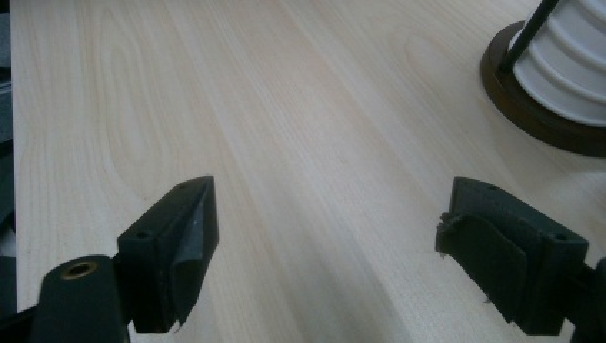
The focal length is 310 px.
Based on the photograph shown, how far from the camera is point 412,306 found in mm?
132

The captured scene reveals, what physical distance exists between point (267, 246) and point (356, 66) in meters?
0.131

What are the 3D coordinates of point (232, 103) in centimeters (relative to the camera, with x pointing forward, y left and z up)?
(18.8, 4.3, 4.1)

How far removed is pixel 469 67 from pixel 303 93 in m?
0.113

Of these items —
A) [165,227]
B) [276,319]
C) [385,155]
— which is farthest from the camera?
[385,155]

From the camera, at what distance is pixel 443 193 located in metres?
0.159

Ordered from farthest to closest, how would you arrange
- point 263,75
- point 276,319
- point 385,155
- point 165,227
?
point 263,75, point 385,155, point 276,319, point 165,227

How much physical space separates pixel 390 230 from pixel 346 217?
0.022 m

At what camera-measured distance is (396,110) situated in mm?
186

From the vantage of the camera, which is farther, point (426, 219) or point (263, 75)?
point (263, 75)

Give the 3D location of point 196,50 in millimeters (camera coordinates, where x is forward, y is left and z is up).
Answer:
(211, 72, 82)

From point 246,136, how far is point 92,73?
11.5 cm

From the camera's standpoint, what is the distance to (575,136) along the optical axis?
164 millimetres

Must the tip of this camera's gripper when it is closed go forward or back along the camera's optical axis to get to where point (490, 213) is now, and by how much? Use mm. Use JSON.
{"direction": "back", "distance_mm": 33}

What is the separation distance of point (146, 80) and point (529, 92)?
0.749ft

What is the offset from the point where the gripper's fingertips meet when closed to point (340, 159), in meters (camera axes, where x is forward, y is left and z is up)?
(0.057, -0.012, 0.013)

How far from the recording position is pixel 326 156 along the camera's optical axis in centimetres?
17.0

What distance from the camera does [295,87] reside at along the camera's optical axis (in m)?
0.195

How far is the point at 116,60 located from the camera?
0.674 ft

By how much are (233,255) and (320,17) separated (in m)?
0.182

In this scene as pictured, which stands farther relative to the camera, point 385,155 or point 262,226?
point 385,155

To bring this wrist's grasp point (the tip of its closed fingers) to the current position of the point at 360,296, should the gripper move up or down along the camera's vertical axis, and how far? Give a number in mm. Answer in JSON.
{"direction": "down", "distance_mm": 48}

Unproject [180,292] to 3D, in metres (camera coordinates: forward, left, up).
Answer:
(0.070, 0.027, -0.027)

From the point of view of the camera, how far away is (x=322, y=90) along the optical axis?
194 mm

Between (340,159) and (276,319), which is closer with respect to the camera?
(276,319)

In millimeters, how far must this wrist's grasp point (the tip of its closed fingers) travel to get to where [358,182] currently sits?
54

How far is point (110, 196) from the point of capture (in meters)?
0.157
